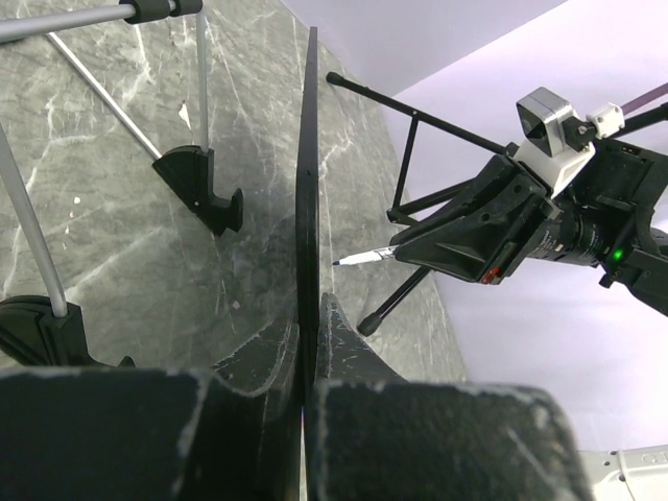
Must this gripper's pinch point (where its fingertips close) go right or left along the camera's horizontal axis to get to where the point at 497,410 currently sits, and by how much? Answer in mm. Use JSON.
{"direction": "right", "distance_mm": 19}

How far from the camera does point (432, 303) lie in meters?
0.745

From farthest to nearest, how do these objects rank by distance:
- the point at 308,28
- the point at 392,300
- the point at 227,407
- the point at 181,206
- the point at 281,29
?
the point at 308,28 → the point at 281,29 → the point at 392,300 → the point at 181,206 → the point at 227,407

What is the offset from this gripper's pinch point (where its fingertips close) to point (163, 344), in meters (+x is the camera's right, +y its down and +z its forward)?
(-0.096, 0.038, 0.095)

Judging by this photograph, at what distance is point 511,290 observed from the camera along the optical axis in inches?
31.28

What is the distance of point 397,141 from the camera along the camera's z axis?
0.918m

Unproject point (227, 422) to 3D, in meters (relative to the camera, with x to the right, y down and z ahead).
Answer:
(-0.011, 0.018, 0.042)

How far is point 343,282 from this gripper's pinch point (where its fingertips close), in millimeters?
325

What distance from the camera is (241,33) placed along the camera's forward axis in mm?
467

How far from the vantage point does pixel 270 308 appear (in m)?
0.344

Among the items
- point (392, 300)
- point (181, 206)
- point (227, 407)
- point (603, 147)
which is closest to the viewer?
point (227, 407)

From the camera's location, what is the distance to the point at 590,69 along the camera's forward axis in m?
0.748

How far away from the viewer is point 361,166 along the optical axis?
666mm

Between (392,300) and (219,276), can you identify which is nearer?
(219,276)

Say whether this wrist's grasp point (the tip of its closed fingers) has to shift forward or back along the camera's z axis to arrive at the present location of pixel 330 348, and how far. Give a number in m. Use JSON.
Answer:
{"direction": "back", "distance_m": 0.057}

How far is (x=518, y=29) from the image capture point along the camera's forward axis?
2.667 feet

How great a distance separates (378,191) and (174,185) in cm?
45.1

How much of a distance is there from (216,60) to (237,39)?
70mm

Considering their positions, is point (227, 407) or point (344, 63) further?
point (344, 63)

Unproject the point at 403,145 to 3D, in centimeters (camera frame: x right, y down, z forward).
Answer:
(15.7, -23.8, 90.4)

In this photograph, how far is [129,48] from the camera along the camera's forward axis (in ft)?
0.999

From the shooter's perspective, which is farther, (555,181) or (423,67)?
(423,67)

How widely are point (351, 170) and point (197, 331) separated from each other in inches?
16.09

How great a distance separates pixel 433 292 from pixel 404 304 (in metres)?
0.178

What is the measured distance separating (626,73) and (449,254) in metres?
0.644

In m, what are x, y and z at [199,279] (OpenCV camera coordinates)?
(-0.093, 0.018, 0.287)

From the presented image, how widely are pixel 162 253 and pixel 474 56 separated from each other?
0.826 m
